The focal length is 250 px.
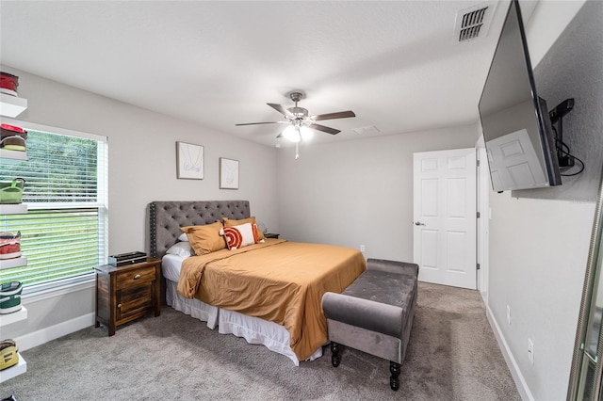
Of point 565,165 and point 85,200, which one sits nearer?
point 565,165

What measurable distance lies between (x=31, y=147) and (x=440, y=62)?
12.5ft

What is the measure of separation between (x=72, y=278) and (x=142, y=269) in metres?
0.66

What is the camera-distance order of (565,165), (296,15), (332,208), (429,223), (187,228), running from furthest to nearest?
(332,208) → (429,223) → (187,228) → (296,15) → (565,165)

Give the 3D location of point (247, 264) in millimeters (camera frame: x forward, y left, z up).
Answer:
(2668, 579, -689)

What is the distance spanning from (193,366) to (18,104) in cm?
223

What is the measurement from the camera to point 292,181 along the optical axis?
541 cm

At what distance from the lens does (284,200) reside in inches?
218

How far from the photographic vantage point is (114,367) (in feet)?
6.62

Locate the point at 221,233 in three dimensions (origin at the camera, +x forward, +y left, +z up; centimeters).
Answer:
(344, 110, -46)

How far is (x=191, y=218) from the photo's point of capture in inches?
143

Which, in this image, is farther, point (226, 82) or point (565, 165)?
point (226, 82)

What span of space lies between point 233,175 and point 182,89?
6.36 feet

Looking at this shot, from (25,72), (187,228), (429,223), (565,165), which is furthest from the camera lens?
(429,223)

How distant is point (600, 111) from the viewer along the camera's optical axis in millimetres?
952

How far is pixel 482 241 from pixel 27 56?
541 cm

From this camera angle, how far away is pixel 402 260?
14.2 feet

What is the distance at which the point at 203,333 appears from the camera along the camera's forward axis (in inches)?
100

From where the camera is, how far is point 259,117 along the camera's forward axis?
11.4 ft

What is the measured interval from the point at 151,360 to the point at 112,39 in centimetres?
255

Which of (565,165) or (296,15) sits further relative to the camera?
(296,15)

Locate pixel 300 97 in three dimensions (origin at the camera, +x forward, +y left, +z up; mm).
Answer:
(2709, 15, 1119)

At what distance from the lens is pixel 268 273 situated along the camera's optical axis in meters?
2.38
